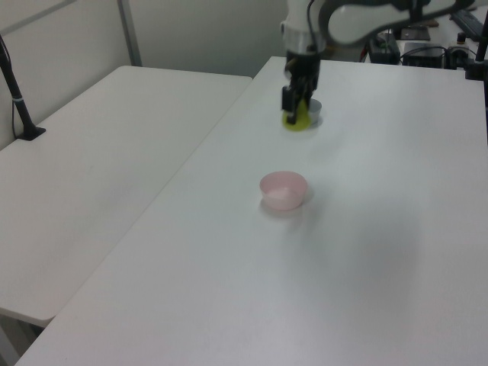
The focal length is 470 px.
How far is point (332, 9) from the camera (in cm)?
80.8
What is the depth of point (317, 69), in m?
0.999
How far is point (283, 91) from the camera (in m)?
1.002
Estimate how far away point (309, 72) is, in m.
0.991
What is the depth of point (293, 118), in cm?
106.0
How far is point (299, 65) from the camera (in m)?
0.983
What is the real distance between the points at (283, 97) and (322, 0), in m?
0.213
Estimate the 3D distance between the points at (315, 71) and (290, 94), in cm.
7.3
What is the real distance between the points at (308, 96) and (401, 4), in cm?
35.0
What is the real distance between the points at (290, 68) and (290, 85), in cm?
3.6
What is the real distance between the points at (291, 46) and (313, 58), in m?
0.052
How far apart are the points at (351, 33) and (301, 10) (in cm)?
13.9
